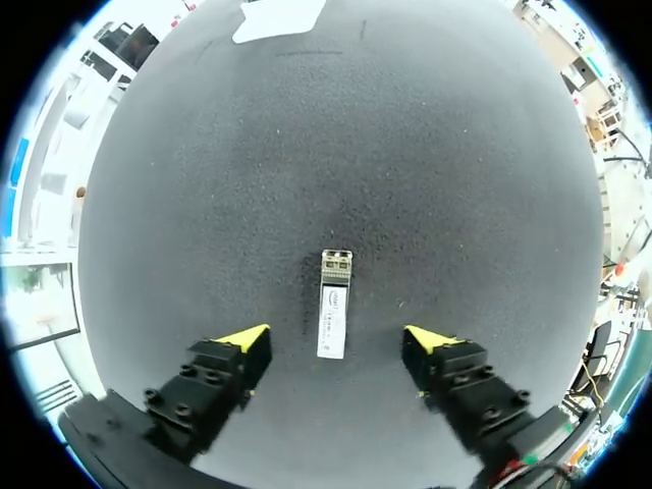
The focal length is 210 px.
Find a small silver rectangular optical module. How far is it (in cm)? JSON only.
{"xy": [336, 260], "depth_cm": 9.9}
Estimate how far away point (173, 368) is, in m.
0.109
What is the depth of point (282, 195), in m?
0.109
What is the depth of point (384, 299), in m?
0.105
